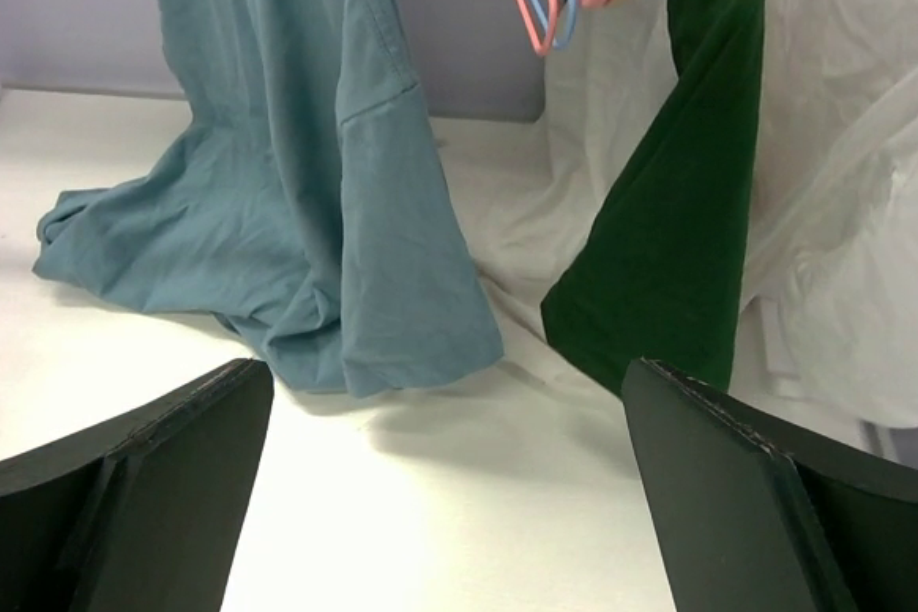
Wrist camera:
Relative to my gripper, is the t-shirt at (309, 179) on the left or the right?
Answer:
left
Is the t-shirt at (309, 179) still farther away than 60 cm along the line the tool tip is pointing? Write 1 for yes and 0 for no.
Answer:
0
